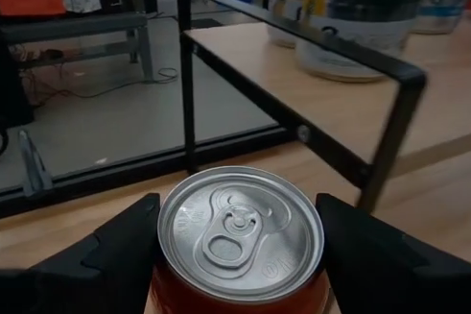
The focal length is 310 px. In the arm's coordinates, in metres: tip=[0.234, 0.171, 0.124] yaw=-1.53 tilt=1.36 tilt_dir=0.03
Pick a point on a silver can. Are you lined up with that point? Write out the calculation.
Silver can: pixel (241, 229)
Going straight down, the gripper lands at: (237, 210)
Error right in the image ≈ -0.001 m
Error up in the image ≈ -0.013 m
Image right, in the arm's axes = (cos(yaw), sin(yaw)) = (cos(-1.53), sin(-1.53)) = (0.041, -0.999)
Image up, in the arm's axes = (-sin(yaw), cos(yaw)) = (0.999, 0.041)
Move = error right · image right + error up · image up = -0.001 · (0.041, -0.999) + (-0.013) · (0.999, 0.041) = (-0.013, 0.000) m
Goal = tip + move = (0.234, 0.171) + (-0.013, 0.000) = (0.221, 0.171) m
Distance to move = √((-0.013)² + 0.000²) = 0.013 m
Lined up (within 0.02 m)? 0.013 < 0.02, so yes
